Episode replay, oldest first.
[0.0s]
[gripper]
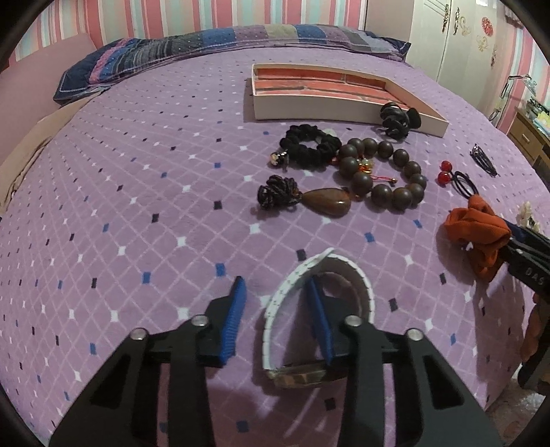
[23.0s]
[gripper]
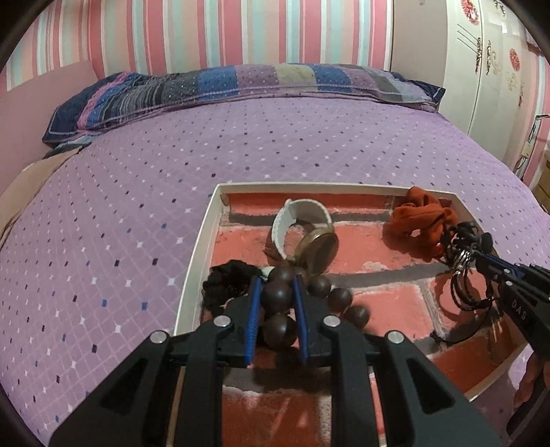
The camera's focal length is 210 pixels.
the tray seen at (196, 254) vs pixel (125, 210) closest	The tray seen at (196, 254)
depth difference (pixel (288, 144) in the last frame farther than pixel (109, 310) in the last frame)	22.8 centimetres
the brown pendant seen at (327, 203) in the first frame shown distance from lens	15.5 centimetres
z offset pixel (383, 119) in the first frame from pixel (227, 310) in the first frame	16.0 centimetres
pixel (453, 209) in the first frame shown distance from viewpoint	13.8 centimetres
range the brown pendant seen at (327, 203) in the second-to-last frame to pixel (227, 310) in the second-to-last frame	10.7 centimetres
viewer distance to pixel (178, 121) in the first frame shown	25.8 centimetres
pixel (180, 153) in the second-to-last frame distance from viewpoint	20.4 centimetres
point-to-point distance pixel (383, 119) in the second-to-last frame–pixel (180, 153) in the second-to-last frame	26.8 centimetres
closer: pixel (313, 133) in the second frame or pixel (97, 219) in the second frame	Pixel (97, 219) in the second frame
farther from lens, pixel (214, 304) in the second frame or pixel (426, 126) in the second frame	Pixel (426, 126) in the second frame
